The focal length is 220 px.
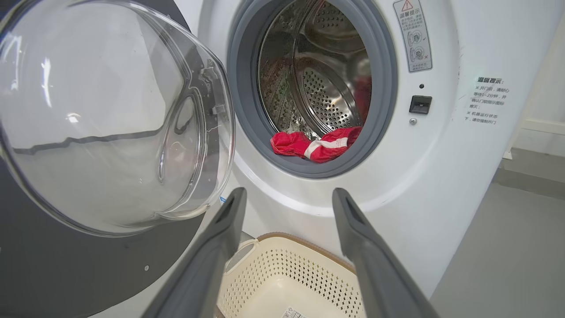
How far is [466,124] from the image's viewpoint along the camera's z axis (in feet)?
0.78

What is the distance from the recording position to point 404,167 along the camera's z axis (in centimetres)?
32.0

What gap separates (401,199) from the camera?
32.7 centimetres

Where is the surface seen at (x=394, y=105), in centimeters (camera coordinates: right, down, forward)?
(15.7, -9.8, 29.5)

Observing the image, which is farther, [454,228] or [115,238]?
[454,228]

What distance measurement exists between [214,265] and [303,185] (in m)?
0.41

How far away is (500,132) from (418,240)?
19.3 centimetres

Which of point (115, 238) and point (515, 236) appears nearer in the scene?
point (115, 238)

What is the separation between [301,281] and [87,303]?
448mm

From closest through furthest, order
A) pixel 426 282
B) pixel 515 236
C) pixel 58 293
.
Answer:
1. pixel 58 293
2. pixel 426 282
3. pixel 515 236

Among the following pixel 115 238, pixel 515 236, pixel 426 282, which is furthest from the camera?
pixel 515 236

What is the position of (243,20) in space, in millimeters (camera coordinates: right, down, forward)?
(-66, -273, 376)

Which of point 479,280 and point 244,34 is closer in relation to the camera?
point 244,34

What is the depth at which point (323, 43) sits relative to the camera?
661 mm

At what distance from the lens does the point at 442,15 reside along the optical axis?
218 millimetres

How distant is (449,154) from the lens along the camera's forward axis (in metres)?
0.26

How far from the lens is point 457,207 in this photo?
283mm

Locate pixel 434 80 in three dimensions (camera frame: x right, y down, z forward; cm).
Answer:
(18.4, -11.5, 25.4)

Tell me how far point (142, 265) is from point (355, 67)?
703 mm

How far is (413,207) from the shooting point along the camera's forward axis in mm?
321

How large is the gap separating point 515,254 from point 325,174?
26.27 inches

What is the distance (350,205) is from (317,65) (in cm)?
73.6

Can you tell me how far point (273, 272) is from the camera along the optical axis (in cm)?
58.7
